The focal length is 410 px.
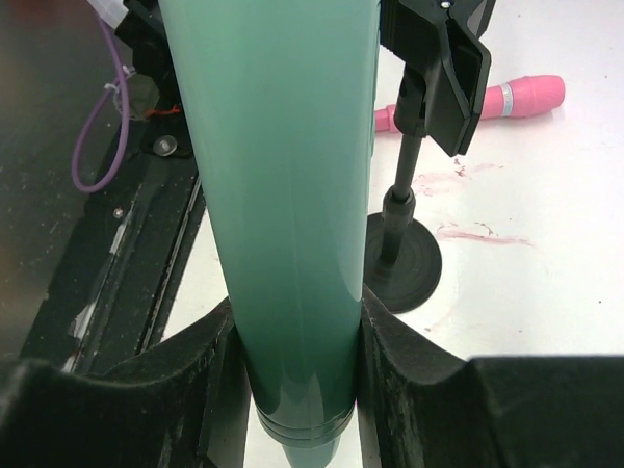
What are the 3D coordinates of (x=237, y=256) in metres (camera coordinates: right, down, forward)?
(-0.015, 0.005, 0.085)

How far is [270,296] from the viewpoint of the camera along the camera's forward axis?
0.09 metres

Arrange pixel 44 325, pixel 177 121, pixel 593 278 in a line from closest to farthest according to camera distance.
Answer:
pixel 593 278 → pixel 44 325 → pixel 177 121

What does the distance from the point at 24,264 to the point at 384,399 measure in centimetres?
53.1

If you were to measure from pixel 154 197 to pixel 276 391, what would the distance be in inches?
16.95

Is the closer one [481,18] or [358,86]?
[358,86]

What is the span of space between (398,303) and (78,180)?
1.357 ft

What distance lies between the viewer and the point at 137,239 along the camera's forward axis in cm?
47.2

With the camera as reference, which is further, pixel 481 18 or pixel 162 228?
pixel 162 228

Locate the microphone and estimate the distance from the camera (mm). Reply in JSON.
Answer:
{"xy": [288, 193], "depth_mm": 74}

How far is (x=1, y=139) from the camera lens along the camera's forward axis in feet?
1.81

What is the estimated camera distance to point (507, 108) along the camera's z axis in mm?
462

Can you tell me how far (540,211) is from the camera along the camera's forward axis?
437 mm

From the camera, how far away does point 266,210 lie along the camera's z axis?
76 millimetres

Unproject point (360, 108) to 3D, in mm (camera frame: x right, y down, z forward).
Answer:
(8, -22, 71)

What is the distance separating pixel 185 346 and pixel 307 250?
0.112 ft

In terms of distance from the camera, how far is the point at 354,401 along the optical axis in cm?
12.7

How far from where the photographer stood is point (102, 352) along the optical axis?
1.392 feet
